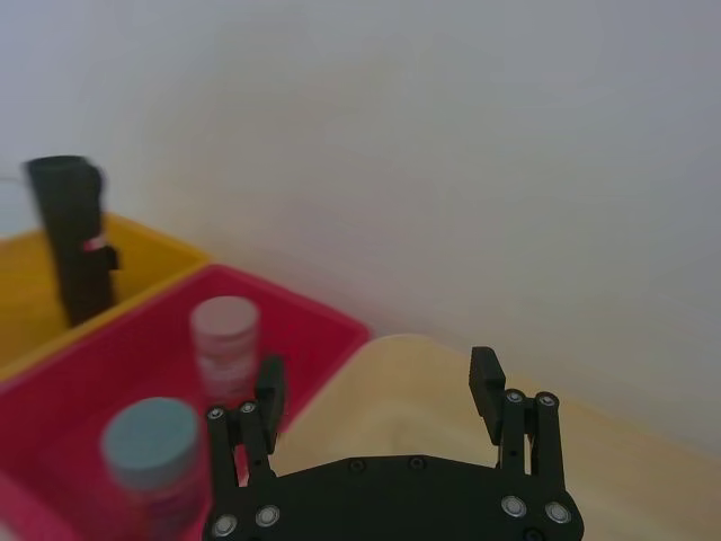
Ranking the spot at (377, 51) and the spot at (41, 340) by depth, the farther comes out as the spot at (41, 340).
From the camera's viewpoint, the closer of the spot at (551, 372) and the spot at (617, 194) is the spot at (617, 194).
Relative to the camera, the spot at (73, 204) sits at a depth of 35.5 cm.
